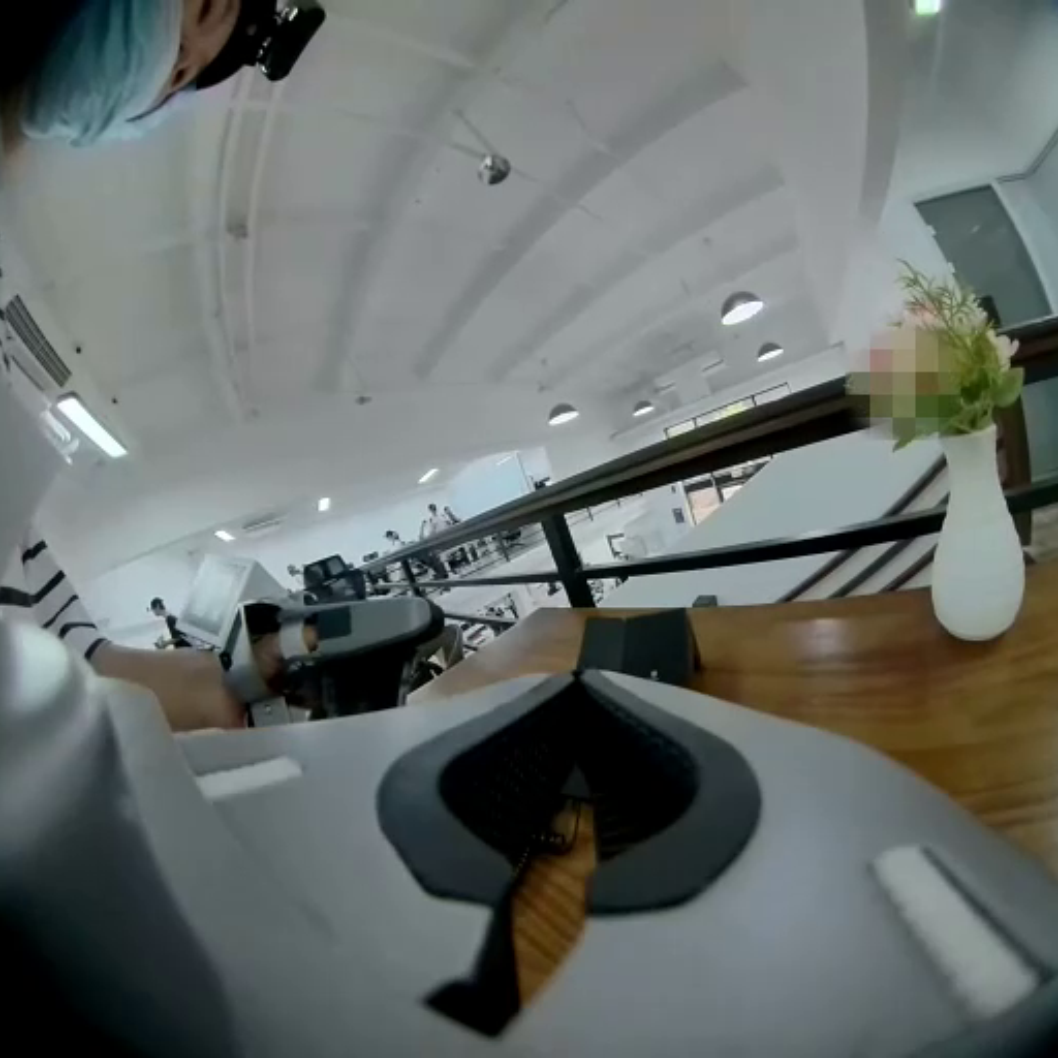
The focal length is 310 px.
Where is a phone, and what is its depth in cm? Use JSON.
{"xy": [635, 645], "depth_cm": 33.1}
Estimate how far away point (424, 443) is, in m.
4.62
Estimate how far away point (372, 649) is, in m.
0.17
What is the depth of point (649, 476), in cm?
60.6
